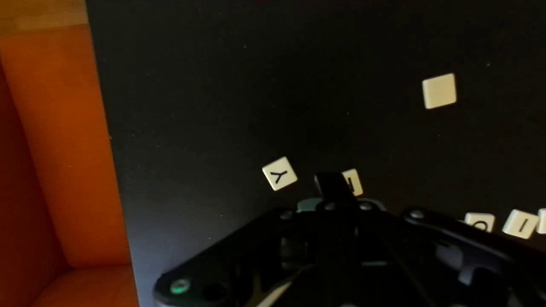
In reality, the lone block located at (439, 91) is 2.1 cm wide.
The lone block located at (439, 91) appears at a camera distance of 20.4 cm.
